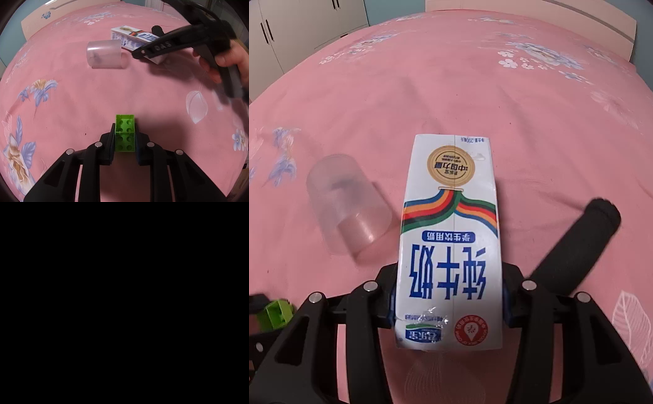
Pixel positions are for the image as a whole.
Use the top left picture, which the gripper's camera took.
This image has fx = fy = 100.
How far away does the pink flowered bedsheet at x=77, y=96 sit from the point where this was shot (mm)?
131mm

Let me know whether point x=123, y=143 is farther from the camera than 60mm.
yes

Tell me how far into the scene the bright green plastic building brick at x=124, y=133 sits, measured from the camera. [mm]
96mm

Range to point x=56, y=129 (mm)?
108mm

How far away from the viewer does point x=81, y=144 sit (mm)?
102mm

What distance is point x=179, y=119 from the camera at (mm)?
115mm

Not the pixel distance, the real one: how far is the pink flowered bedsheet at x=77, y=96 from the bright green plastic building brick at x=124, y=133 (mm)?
90mm

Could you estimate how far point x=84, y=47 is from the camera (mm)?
192mm

